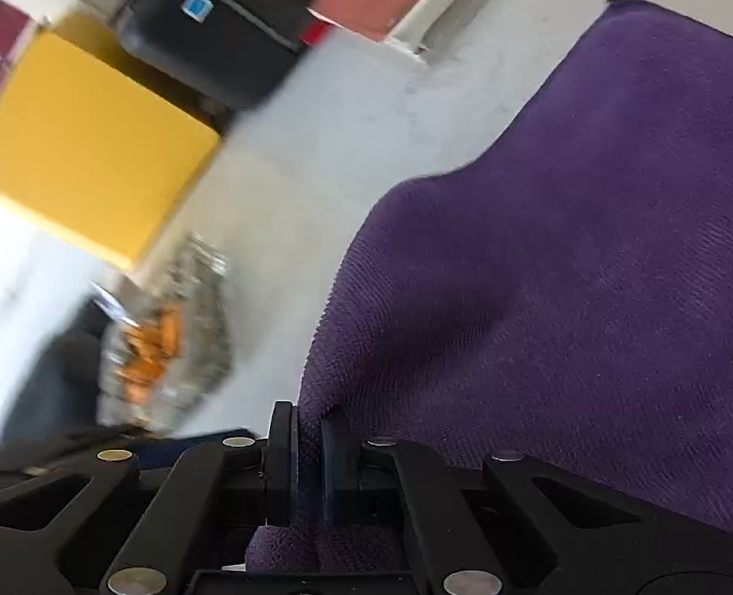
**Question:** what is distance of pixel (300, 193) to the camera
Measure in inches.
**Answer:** Approx. 12.0 in.

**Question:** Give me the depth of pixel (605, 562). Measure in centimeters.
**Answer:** Approx. 5.9 cm.

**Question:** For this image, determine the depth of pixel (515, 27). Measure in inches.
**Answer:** Approx. 11.1 in.

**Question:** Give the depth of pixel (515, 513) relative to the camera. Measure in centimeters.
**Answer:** Approx. 7.6 cm.

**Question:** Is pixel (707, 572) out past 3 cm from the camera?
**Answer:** Yes.

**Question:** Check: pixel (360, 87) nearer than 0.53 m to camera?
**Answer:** Yes.

